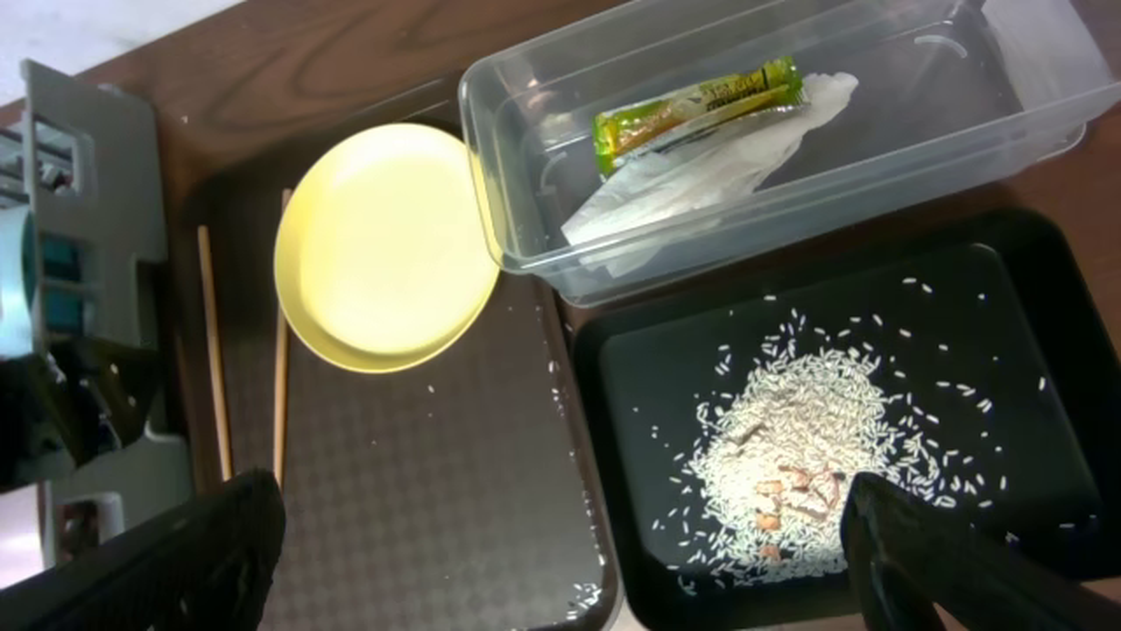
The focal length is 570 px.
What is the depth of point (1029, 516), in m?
0.307
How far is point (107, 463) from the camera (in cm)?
38.9
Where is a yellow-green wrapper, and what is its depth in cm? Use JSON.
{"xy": [627, 125], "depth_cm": 37.6}
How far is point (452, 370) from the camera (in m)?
0.403
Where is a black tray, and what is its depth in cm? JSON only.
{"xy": [1025, 333], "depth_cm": 32.1}
